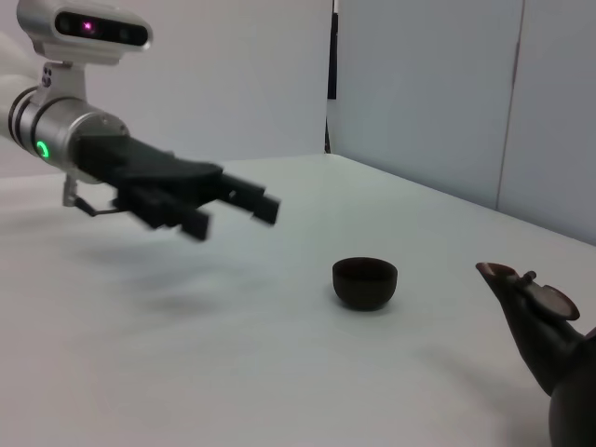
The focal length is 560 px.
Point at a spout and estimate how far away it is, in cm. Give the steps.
Position in the image: (547, 342)
Edges: (499, 264), (567, 370)
Apparent size = sqrt((567 - 499)^2 + (370 - 264)^2) = 126 px
Real size: about 6.0 cm
Depth = focal length * real size / apparent size = 560 * 6.0 / 126 = 26.7 cm
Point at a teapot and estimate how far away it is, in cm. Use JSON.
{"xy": [560, 356], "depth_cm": 26.3}
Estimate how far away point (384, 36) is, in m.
0.861
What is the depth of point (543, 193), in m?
0.654
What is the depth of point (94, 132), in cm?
42.9
